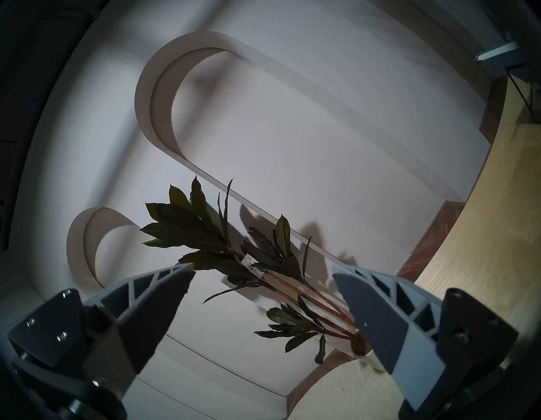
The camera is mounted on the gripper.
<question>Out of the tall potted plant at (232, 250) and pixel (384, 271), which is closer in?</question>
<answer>the tall potted plant at (232, 250)</answer>
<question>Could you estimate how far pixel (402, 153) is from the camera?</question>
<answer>approx. 1192 millimeters</answer>
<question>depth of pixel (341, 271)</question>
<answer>approx. 99 millimeters</answer>
